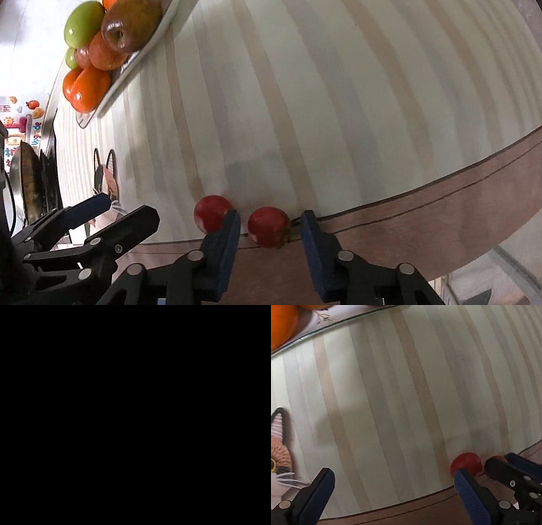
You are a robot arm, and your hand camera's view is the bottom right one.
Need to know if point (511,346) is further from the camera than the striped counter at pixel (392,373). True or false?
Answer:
true
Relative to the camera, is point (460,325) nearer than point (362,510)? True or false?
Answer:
false
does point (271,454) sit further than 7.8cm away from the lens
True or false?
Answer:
true
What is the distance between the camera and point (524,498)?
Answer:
Relative to the camera, point (524,498) sits at a depth of 9.1cm.
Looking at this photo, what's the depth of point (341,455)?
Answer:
The depth at point (341,455) is 14.6cm.
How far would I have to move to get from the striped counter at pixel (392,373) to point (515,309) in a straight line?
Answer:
The actual distance between the striped counter at pixel (392,373) and point (515,309) is close to 23.1cm.
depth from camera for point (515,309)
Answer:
In this image, the depth of point (515,309) is roughly 18.8cm.
